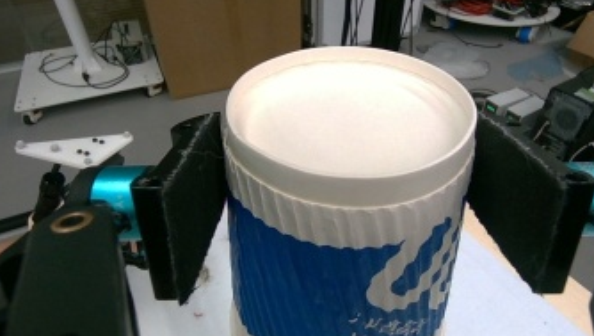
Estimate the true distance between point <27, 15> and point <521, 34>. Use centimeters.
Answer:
~302.2 cm
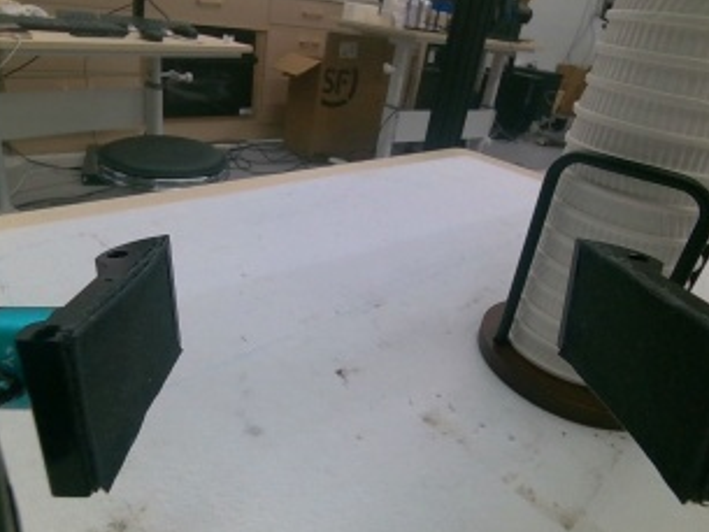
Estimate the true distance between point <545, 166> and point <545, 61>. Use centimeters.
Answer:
~164.1 cm
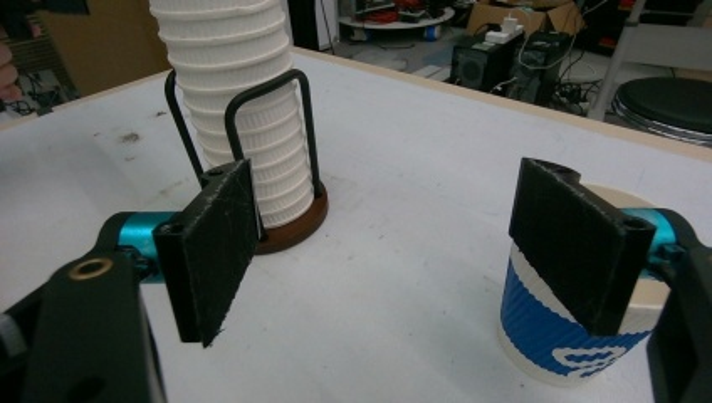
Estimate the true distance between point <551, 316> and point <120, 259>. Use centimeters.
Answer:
~16.7 cm
